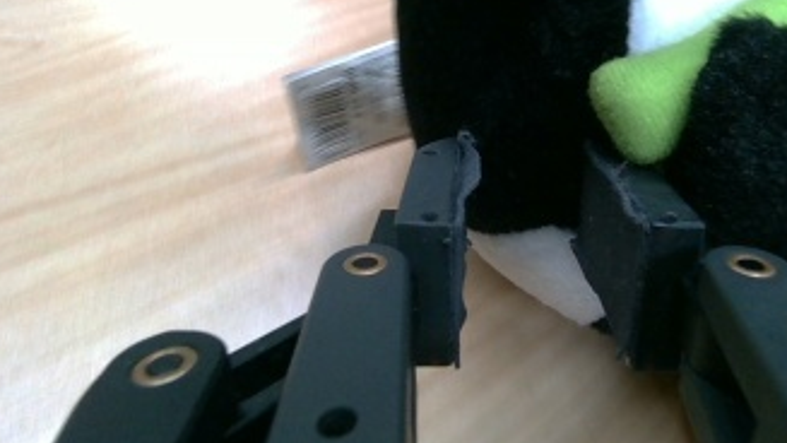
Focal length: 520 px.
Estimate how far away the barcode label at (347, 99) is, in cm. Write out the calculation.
Real size ≈ 3.0 cm
Edges: (336, 62), (363, 147)
Apparent size = √((363 − 336)² + (147 − 62)²) = 89 px
Distance from the camera = focal length × real size ÷ apparent size = 520 × 3.0 ÷ 89 = 17.5 cm
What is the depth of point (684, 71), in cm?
9.3
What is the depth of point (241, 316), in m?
0.142
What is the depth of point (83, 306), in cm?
13.5
